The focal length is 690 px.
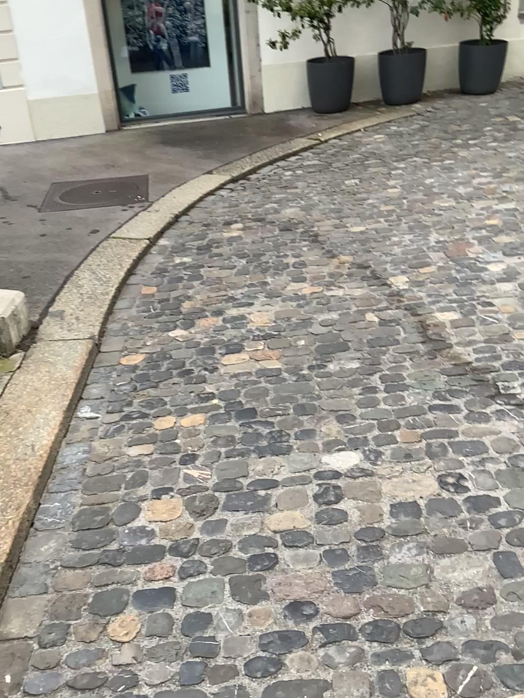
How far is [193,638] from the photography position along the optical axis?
5.87 feet

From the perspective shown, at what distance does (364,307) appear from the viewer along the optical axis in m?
3.40

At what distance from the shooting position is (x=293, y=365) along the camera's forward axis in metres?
2.96

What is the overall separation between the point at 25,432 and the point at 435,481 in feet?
4.90

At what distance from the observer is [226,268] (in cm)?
406

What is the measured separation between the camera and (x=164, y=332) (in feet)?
11.0

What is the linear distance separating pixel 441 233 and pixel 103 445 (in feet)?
8.48

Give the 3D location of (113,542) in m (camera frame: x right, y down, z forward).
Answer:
(-0.46, 0.59, 2.12)

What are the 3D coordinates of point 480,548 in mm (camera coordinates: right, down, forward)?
(619, 567, 1982)

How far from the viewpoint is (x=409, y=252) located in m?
3.98

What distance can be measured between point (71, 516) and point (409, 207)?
10.7ft

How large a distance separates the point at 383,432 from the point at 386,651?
90 centimetres

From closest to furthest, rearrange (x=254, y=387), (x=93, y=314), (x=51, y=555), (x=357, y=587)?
(x=357, y=587), (x=51, y=555), (x=254, y=387), (x=93, y=314)

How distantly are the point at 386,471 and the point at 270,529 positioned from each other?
450mm

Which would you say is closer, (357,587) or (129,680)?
(129,680)

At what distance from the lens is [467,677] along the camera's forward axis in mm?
1623

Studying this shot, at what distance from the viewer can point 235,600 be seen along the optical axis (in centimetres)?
188

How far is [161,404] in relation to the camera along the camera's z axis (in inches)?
110

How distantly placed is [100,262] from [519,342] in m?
2.50

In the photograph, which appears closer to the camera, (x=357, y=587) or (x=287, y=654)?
(x=287, y=654)

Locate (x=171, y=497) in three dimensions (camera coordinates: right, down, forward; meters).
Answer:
(-0.30, 0.49, 2.28)

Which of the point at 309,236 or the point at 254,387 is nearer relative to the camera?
the point at 254,387

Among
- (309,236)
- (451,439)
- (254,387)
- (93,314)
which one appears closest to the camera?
(451,439)
